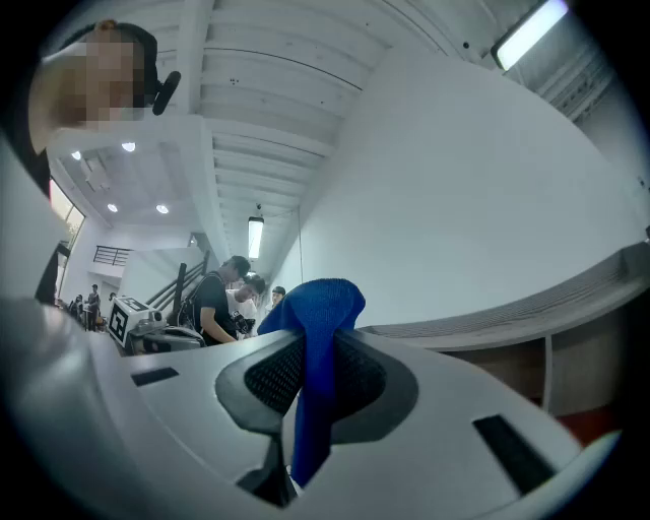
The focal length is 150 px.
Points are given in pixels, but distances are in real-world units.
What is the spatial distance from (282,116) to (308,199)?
910 millimetres

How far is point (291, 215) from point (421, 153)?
79.63 inches

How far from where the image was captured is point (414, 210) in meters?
0.518

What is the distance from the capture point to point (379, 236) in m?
0.694

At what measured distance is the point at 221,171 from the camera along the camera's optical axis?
55.76 inches

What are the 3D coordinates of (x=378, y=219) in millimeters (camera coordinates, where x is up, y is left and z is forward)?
(165, -273, 706)

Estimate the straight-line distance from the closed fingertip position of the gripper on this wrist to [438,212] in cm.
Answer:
54.5

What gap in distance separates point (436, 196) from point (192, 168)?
72.98 inches

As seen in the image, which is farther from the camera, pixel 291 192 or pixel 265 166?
pixel 291 192

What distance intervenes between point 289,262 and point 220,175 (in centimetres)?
150.1

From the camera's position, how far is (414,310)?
485 millimetres

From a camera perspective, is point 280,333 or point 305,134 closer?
point 280,333

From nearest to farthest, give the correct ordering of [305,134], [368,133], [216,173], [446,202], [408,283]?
1. [446,202]
2. [408,283]
3. [368,133]
4. [305,134]
5. [216,173]

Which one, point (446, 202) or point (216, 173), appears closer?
point (446, 202)

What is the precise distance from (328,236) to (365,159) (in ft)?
1.966

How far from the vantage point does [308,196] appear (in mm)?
1771

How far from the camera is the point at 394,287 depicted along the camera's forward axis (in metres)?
0.586

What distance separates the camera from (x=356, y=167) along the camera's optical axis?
0.888 metres

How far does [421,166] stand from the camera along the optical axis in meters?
0.480

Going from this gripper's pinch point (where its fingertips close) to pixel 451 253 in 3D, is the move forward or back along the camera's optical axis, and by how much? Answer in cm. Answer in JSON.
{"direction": "forward", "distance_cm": 28.0}

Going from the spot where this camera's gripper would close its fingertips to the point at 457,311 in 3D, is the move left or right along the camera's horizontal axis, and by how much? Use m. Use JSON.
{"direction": "right", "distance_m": 0.406}

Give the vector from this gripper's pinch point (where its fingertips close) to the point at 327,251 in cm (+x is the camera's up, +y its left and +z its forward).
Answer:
(7.3, -5.0, 107.6)

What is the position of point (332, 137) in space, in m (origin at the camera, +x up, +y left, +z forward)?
(1.072, -0.098, 1.210)

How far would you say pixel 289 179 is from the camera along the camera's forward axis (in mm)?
1681

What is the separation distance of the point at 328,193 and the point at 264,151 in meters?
0.822

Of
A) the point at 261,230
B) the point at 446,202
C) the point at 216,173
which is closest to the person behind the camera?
the point at 446,202

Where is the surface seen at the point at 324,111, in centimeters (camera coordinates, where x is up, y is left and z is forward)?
(123.1, -2.2, 103.4)
